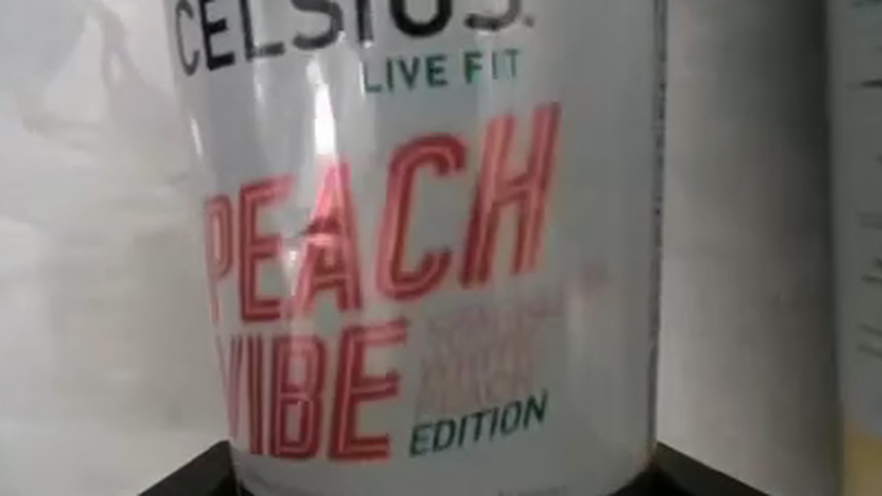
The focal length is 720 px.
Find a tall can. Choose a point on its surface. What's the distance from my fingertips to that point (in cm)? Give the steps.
Where the fingertips would meet: at (423, 471), depth ≈ 11.0 cm
Tall can: at (422, 76), depth ≈ 6.5 cm
Forward = object depth - fingertip depth = 6.5 - 11.0 = -4.5 cm
Right of the fingertips ≈ -0.4 cm
Down from the fingertips ≈ -4.4 cm
Total distance = √(forward² + right² + down²) = √((-4.5)² + (-0.4)² + (-4.4)²) = 6.3 cm
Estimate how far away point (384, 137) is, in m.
0.067
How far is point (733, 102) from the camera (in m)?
0.113
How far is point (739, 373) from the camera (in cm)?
12.5
